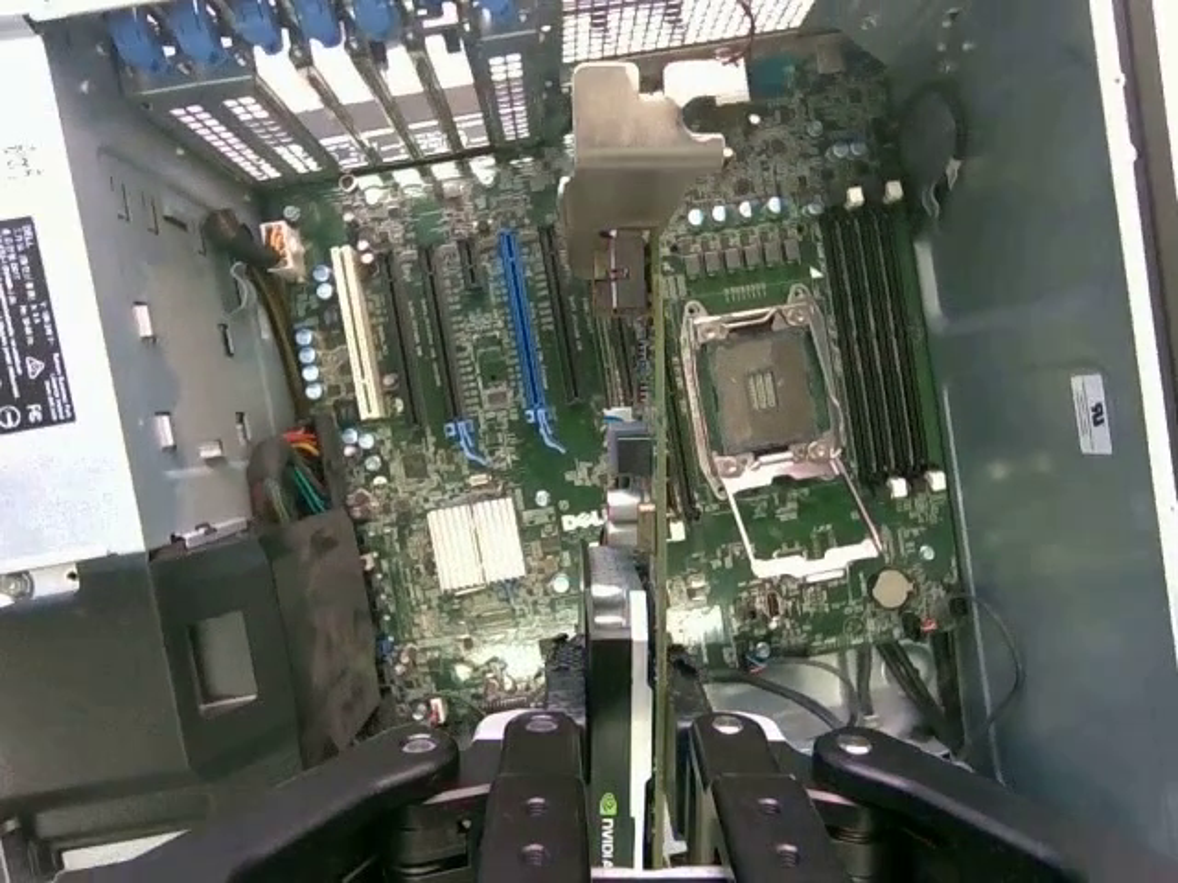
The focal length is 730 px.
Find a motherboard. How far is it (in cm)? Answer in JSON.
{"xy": [468, 366], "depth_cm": 37.1}
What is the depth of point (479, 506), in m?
0.37
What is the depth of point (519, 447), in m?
0.37
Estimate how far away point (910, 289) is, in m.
0.38
